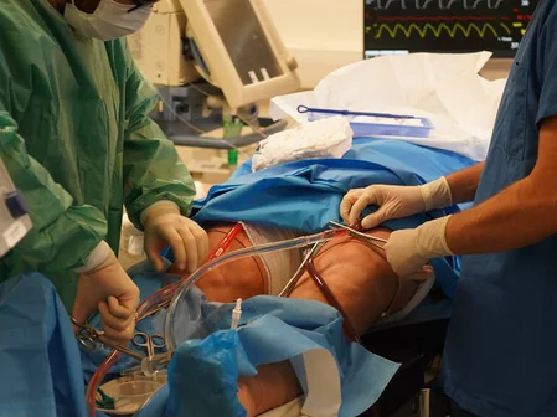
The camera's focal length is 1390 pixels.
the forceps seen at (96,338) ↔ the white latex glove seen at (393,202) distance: 2.3 feet.
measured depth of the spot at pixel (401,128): 10.9 feet.
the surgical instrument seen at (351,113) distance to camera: 11.1 feet.
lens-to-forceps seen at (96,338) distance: 7.6 feet.
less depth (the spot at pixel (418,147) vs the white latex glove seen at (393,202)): The white latex glove seen at (393,202).
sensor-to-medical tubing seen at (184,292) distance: 8.1 feet.
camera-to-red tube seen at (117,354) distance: 7.5 feet.
